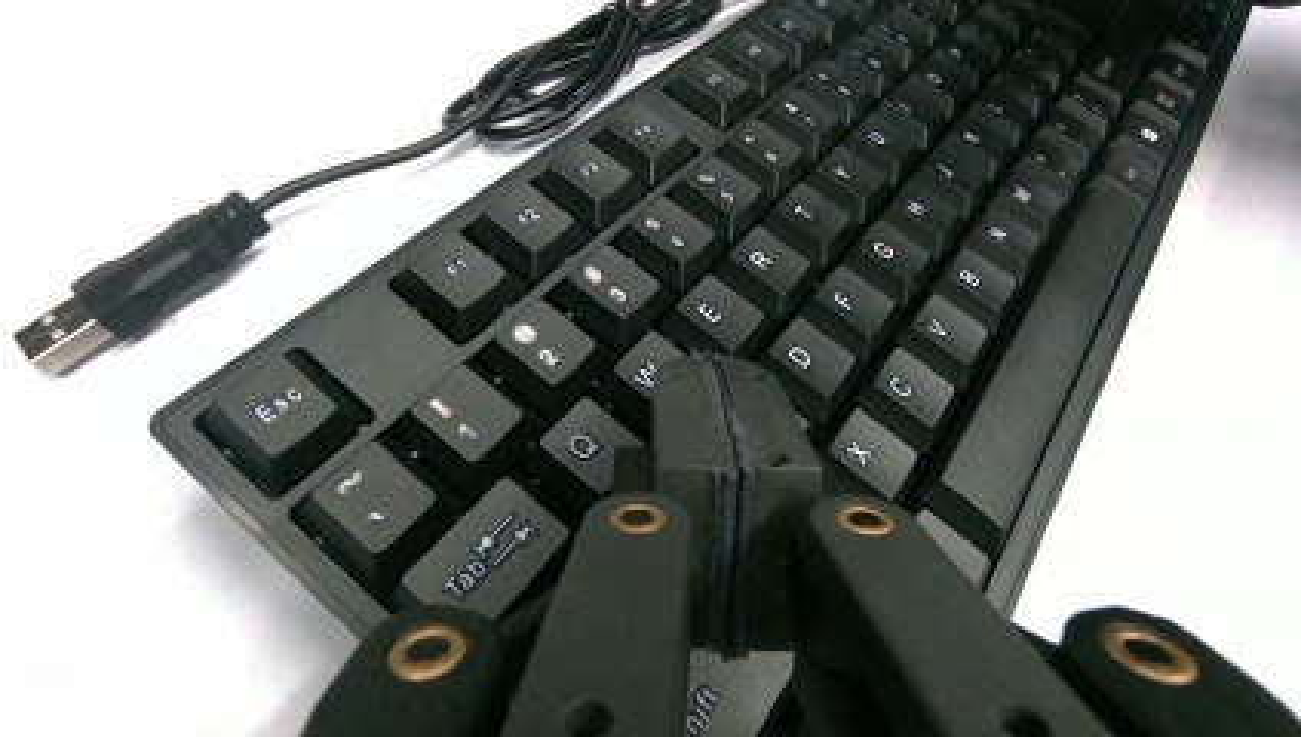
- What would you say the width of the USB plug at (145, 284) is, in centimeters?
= 1.2
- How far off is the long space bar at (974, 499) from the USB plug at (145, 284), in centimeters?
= 15.8
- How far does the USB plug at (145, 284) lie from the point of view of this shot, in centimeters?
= 12.3
